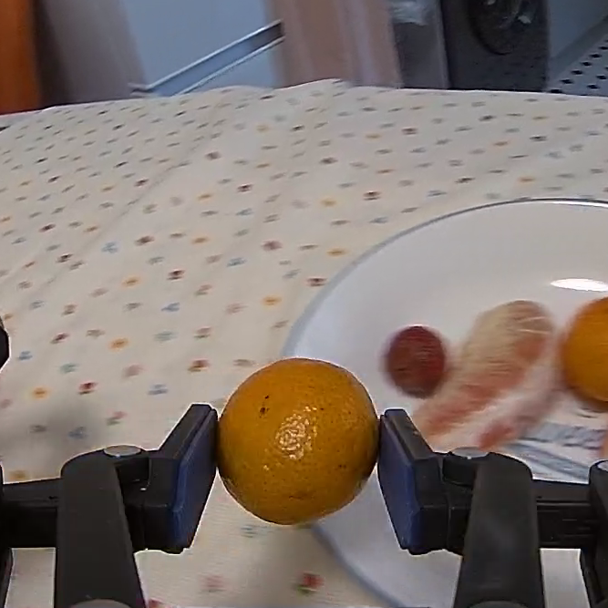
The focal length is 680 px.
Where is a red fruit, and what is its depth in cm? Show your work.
Location: (416, 363)
Endpoints: (401, 389), (431, 329)
Size in the image = √((431 - 401)² + (389 - 329)²) = 67 px
Actual size ≈ 2.6 cm
Depth = focal length · actual size / size in the image = 680 · 2.6 / 67 = 26.4 cm
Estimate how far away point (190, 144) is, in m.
0.501
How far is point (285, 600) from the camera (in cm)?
20.4
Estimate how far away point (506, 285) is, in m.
0.287
